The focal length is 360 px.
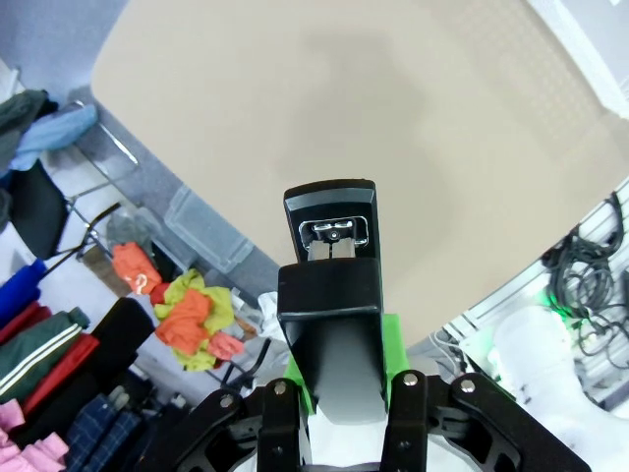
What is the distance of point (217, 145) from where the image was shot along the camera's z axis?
402mm

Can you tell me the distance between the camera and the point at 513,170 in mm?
357

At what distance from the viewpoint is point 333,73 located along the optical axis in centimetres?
34.5

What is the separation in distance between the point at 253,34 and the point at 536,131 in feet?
1.076

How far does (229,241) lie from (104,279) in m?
0.673

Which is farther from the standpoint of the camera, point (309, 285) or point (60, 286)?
point (60, 286)

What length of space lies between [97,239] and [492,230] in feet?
5.554

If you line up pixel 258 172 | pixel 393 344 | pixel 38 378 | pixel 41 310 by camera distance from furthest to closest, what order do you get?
pixel 41 310 > pixel 38 378 > pixel 258 172 > pixel 393 344

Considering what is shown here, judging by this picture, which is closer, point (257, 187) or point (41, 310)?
point (257, 187)

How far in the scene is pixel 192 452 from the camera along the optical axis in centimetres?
8.3

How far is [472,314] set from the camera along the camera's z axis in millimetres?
617

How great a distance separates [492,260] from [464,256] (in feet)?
0.131

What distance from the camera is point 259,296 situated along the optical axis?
63.81 inches

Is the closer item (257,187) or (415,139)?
(415,139)

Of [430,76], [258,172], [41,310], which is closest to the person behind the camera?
[430,76]

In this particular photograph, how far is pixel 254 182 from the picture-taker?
418 mm

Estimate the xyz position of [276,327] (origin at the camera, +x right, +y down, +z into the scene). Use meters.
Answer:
(-0.182, 0.402, 1.633)

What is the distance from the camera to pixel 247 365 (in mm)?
1848

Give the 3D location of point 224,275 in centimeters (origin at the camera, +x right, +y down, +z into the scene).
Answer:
(-44.0, 16.4, 168.6)

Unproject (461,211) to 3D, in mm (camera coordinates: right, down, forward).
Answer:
(170, -35, 393)

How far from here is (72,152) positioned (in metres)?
1.535

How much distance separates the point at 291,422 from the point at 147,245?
1.600 metres

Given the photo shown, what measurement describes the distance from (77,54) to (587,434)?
213.1 centimetres
